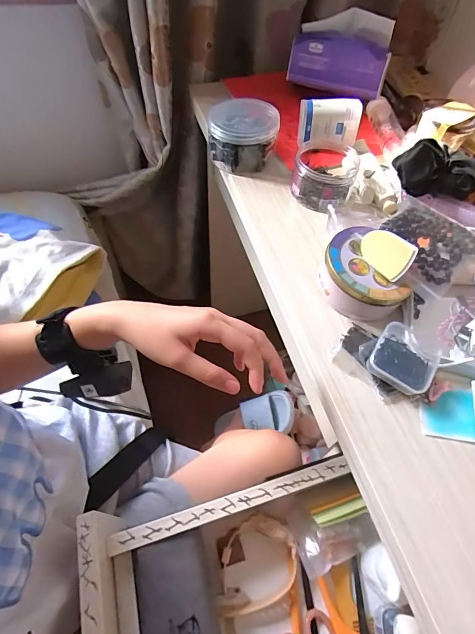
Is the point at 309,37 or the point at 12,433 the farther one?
the point at 309,37

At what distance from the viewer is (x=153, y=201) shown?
0.979 metres

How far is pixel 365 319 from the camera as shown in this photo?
1.251 feet

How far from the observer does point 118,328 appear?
314 mm

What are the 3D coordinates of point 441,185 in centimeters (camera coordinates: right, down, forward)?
(26.0, -16.9, 45.0)

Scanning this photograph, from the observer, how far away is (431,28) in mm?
629

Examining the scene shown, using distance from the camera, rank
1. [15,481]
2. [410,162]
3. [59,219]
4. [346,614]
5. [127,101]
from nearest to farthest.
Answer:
[15,481], [346,614], [410,162], [127,101], [59,219]

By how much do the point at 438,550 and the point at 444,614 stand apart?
37 millimetres

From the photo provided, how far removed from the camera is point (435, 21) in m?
0.604

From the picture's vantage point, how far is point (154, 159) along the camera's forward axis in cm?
73.2

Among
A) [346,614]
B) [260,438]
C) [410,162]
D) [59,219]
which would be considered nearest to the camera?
[346,614]

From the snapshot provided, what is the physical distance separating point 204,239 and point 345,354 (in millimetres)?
623

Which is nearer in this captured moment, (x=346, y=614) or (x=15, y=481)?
(x=15, y=481)

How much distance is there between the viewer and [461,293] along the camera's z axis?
0.405 m

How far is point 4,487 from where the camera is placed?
0.794 ft

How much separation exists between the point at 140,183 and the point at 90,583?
0.665m

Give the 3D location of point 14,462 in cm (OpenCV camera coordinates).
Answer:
(-14.8, 9.5, 25.4)

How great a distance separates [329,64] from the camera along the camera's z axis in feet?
1.799

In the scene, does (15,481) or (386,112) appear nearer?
(15,481)

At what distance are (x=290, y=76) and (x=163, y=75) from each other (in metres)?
0.210

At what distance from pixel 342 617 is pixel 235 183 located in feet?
1.648

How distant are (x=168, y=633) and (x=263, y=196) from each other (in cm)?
45.9

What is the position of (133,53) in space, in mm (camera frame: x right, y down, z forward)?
(-172, -438, 587)
